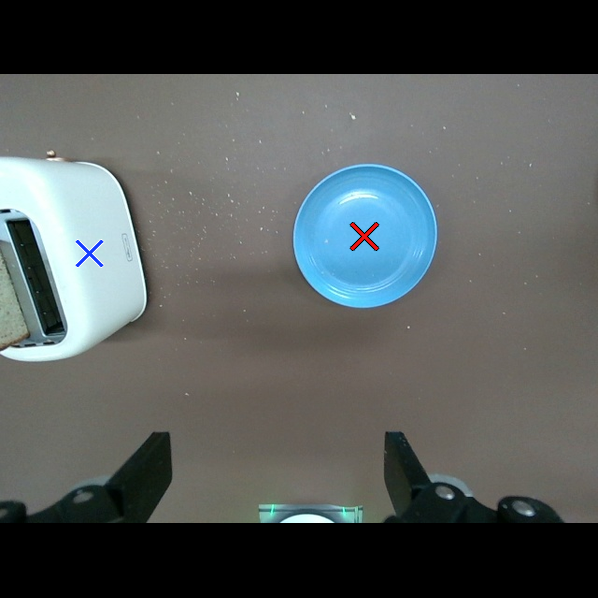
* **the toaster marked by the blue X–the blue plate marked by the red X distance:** 14 inches
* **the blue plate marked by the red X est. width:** 8 inches
